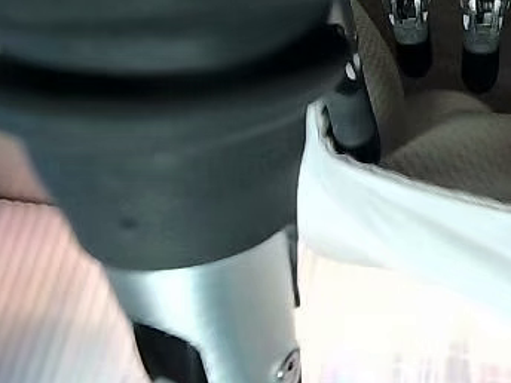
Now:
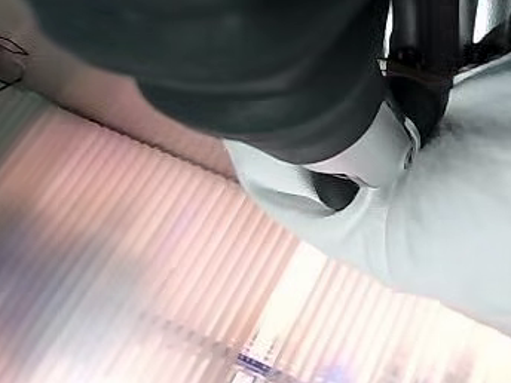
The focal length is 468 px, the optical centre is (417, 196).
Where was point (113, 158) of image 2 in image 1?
[37, 231]
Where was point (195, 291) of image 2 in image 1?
hidden
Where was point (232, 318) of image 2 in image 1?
hidden
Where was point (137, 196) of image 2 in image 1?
[77, 263]
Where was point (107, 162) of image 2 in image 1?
[32, 237]
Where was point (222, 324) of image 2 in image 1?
hidden
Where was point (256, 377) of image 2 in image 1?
out of view
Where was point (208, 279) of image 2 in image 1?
hidden
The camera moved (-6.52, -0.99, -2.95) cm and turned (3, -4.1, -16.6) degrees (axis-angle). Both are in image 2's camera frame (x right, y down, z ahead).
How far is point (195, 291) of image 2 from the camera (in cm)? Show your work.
In image 1: hidden, so can't triangulate
Estimated depth: about 186.0 cm
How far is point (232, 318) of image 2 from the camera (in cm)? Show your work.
In image 1: hidden, so can't triangulate
Estimated depth: about 183.7 cm
